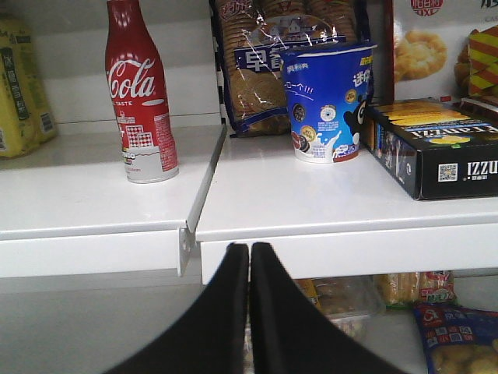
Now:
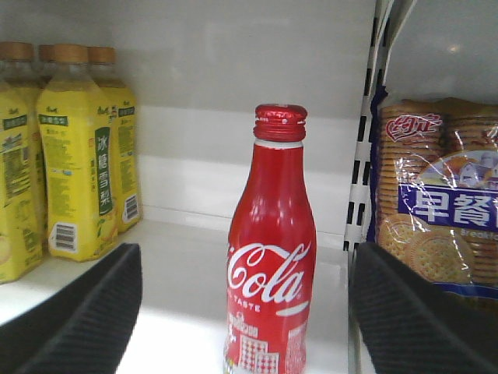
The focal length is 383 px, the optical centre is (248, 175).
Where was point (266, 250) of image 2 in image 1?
[126, 63]
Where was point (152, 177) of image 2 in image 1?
[59, 97]
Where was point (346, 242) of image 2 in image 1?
[223, 118]
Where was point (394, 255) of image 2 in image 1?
[240, 99]
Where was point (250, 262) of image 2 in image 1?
[118, 74]
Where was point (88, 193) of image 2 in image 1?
[5, 100]
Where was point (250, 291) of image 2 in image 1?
[123, 93]
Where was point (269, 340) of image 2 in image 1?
[143, 123]
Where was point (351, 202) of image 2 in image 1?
[219, 86]
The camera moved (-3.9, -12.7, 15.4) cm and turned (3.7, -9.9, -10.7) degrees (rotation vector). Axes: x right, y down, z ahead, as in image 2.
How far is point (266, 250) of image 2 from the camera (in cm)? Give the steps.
Same point in image 1: (126, 63)
Lens distortion: small
Corrected for the turn = (126, 63) rotated by (-3.7, 9.9, 10.7) degrees = (216, 79)
Disparity in y = 79 − 250 = -171 px
Pixels from centre = 79 − 175 = -96 px
Depth = (focal length × move down − pixels from centre × move ahead) / disparity = (383 × (-12.7) − (-96) × 15.4) / (-171) = (-4864.1 − (-1478.4)) / (-171) = -3385.7 / (-171) = 19.8 cm
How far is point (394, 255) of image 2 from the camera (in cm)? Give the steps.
Same point in image 1: (240, 99)
Lens distortion: small
Corrected for the turn = (240, 99) rotated by (-3.7, 9.9, 10.7) degrees = (318, 129)
Disparity in y = 129 − 255 = -126 px
Pixels from centre = 129 − 175 = -46 px
Depth = (focal length × move down − pixels from centre × move ahead) / disparity = (383 × (-12.7) − (-46) × 15.4) / (-126) = (-4864.1 − (-708.4)) / (-126) = -4155.7 / (-126) = 33.0 cm
